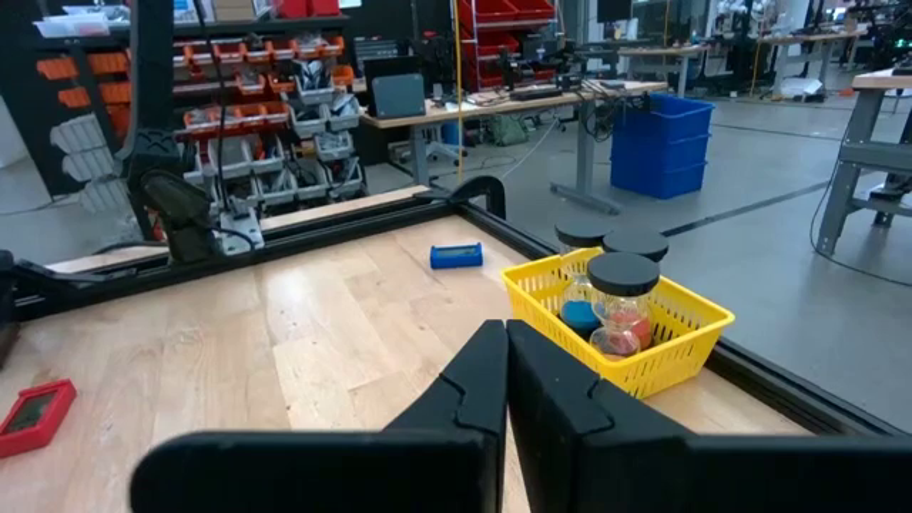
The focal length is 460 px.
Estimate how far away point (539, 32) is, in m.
4.598
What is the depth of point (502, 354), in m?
0.084
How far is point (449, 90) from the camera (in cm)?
278.8
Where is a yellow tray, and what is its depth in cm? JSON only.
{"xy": [631, 375], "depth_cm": 30.2}
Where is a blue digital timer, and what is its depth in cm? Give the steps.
Pixel: (451, 257)
Endpoints: (430, 258), (482, 254)
Span in pixels = √((482 − 430)² + (258 − 254)²) = 52 px
Physical span ≈ 6.2 cm
Depth = focal length × physical span / span in pixels = 460 × 6.2 / 52 = 54.8 cm
